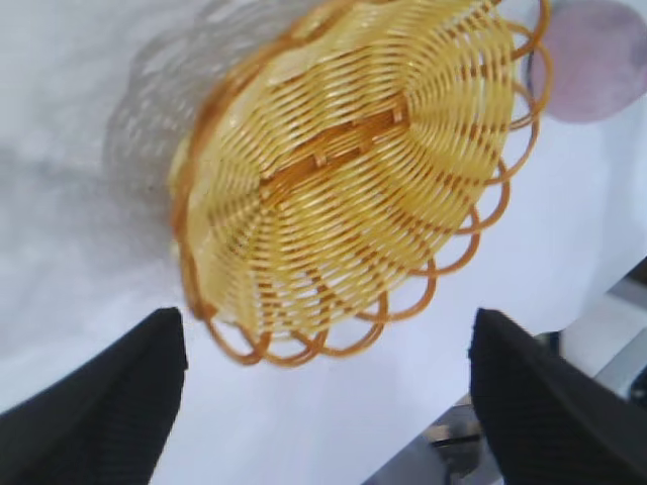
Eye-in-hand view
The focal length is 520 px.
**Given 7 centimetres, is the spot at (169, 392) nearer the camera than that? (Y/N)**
N

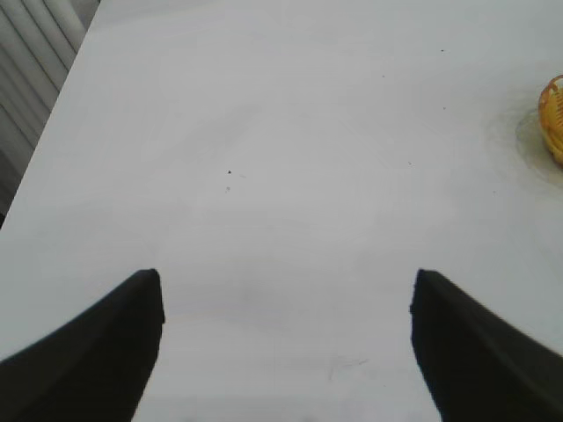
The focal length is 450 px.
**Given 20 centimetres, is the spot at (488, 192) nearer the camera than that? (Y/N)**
N

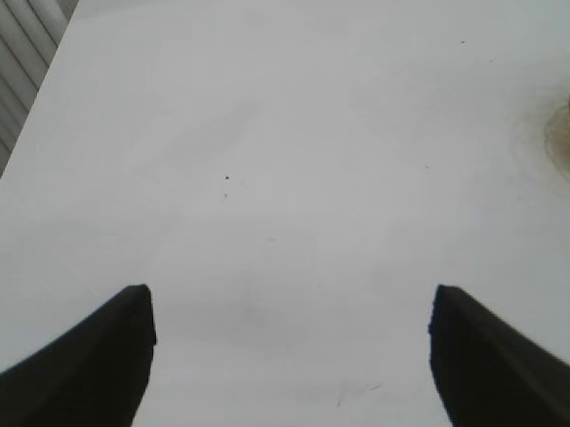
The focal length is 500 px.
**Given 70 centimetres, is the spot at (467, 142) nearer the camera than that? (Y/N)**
Y

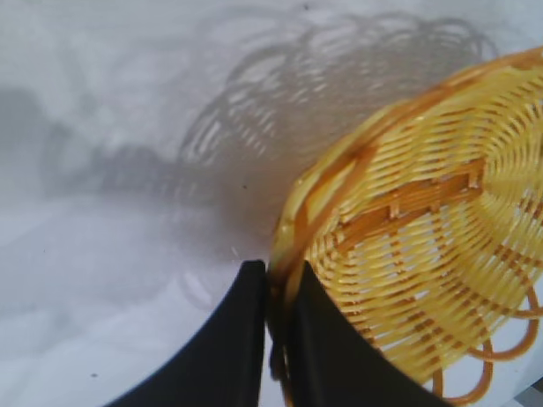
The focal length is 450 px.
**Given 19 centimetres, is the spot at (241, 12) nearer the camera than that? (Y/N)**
Y

